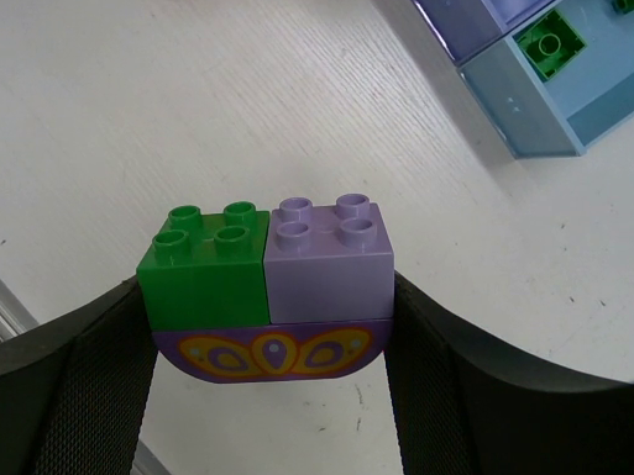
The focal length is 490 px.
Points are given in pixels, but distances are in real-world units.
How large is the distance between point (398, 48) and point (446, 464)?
0.287 metres

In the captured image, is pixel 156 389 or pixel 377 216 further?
pixel 156 389

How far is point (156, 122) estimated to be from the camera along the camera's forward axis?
316mm

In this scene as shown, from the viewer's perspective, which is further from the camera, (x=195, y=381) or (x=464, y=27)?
(x=195, y=381)

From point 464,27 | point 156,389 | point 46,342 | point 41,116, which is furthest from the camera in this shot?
point 156,389

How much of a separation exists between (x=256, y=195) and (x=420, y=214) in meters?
0.112

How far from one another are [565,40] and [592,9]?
3.6 cm

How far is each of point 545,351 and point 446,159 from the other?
6.01 inches

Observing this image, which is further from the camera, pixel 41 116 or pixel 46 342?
pixel 41 116

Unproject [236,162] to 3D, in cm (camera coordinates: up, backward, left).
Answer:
(5.1, -32.2, 5.4)

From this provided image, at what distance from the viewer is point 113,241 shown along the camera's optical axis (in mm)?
324

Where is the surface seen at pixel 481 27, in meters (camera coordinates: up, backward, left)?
(0.114, -0.261, -0.089)

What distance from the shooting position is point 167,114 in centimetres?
31.5

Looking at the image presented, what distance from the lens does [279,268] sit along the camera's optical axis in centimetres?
11.7

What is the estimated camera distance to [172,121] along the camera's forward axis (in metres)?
0.316

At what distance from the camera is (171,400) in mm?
340

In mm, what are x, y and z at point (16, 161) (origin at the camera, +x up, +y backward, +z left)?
(52, -314, 203)

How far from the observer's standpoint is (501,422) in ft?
0.207

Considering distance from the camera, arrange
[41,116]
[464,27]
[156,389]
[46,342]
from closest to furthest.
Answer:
[46,342], [464,27], [41,116], [156,389]

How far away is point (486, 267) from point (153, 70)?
0.261 metres

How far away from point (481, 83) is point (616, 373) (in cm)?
22.7

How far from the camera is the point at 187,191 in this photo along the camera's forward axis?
12.70 inches

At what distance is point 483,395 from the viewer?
68 mm
